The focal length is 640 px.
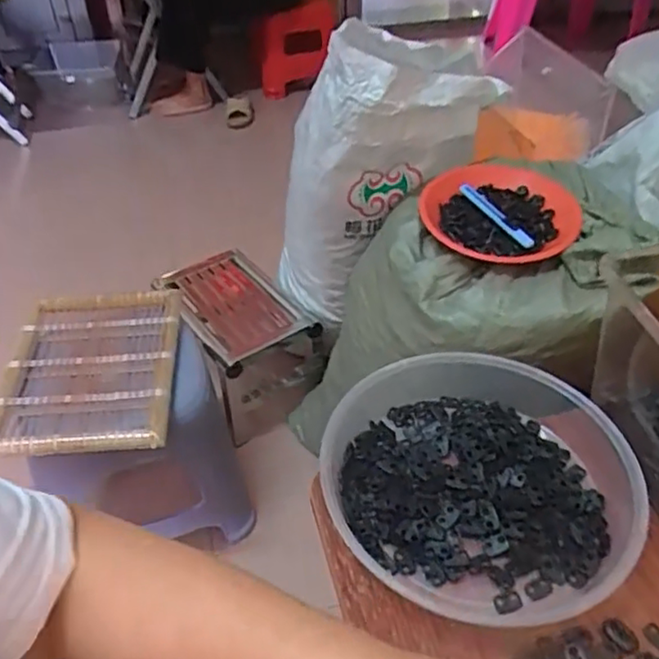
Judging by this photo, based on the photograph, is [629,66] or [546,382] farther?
[629,66]

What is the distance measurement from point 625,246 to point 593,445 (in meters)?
0.324

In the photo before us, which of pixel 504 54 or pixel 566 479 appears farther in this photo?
pixel 504 54

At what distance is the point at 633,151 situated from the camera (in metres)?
0.895

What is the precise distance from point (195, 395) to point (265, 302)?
394 millimetres

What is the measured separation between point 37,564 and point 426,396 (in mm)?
345

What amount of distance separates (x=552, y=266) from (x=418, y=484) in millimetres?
375

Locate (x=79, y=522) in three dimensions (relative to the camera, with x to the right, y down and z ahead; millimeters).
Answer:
(-129, 100, 331)

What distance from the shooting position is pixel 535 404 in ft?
1.794

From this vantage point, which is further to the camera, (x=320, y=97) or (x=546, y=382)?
(x=320, y=97)

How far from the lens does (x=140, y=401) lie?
841mm

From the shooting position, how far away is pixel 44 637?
1.060 feet

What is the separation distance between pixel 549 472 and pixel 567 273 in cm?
32.0

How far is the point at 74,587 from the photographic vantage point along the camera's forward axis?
0.315 metres

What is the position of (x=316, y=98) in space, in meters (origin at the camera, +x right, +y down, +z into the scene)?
(-0.018, -0.327, 0.904)

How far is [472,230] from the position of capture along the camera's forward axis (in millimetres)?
813

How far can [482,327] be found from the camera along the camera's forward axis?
73.1 cm

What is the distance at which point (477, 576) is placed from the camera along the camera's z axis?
0.440m

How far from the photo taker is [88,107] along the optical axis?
2476 millimetres

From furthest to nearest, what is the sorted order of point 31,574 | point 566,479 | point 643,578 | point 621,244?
point 621,244
point 566,479
point 643,578
point 31,574

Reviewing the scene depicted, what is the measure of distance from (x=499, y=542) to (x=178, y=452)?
1.806ft

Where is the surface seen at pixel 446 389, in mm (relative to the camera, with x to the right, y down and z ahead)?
(101, 52, 552)

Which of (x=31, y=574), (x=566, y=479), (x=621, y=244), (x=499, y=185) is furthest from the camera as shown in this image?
(x=499, y=185)
